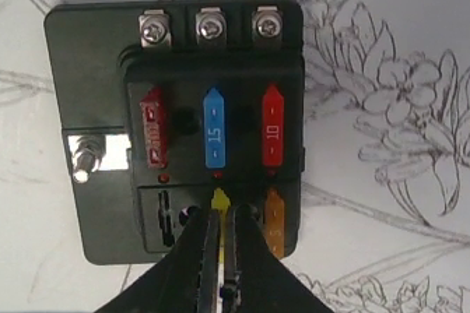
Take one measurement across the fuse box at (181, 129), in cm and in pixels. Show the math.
Physical span ≈ 7.1 cm
Endpoints: (62, 135), (301, 124)
Span in the image = sqrt((301 - 62)^2 + (135 - 124)^2) = 239 px
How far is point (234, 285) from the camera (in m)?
0.091
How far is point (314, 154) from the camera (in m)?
0.174
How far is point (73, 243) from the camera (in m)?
0.187
